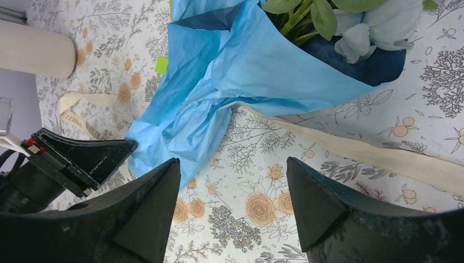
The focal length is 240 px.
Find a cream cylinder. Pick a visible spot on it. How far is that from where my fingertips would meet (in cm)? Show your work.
Where the fingertips would meet: pixel (233, 163), depth ~ 14.9 cm
Cream cylinder: pixel (38, 51), depth ~ 46.5 cm
Ahead = object depth - fingertip depth = 46.5 - 14.9 = 31.6 cm
Right of the fingertips ~ -38.9 cm
Down from the fingertips ~ -18.2 cm
Total distance = sqrt(ahead**2 + right**2 + down**2) = sqrt(31.6**2 + (-38.9)**2 + (-18.2)**2) = 53.3 cm
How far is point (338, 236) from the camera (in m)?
0.075
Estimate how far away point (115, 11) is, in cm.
44.9
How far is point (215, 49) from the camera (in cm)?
26.2
